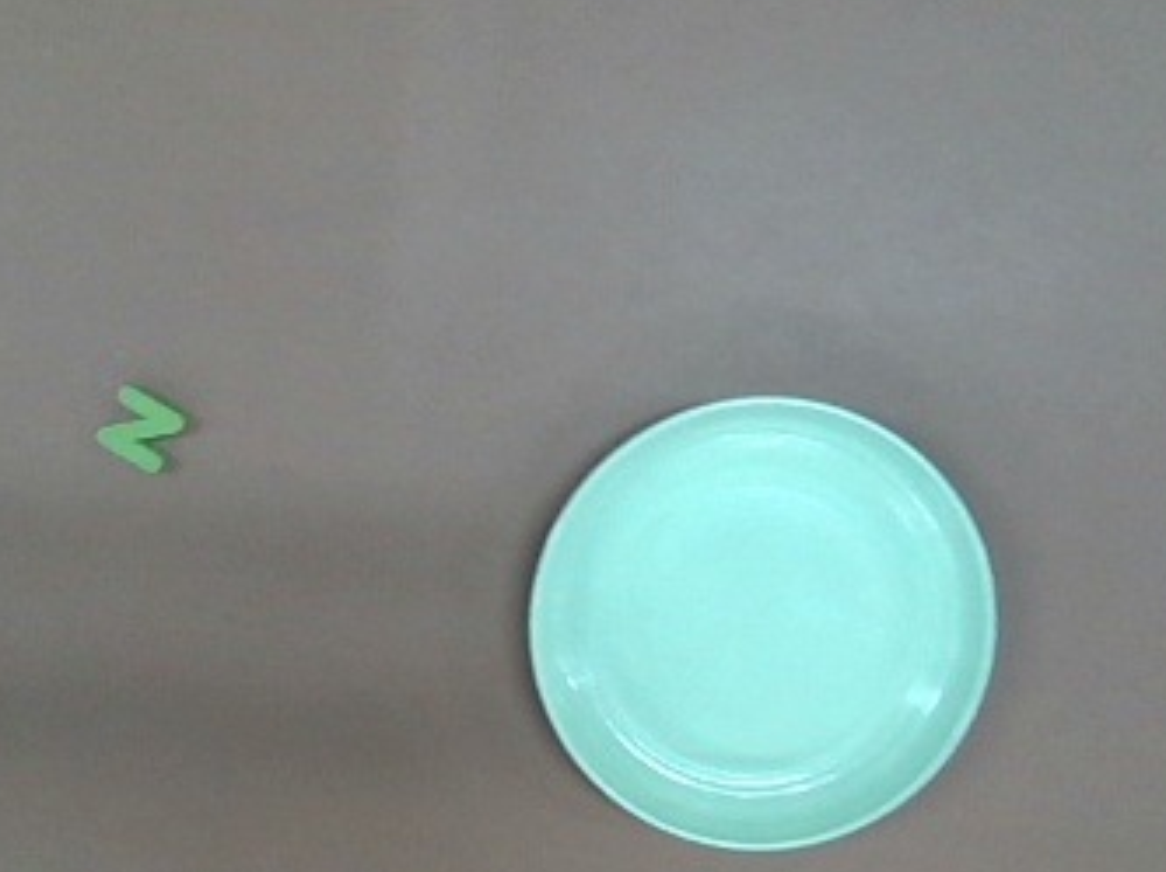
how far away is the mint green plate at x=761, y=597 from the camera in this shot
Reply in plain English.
In this image, the depth of the mint green plate at x=761, y=597 is roughly 59.9 centimetres.
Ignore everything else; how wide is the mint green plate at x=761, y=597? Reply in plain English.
The mint green plate at x=761, y=597 is roughly 19.8 centimetres across.
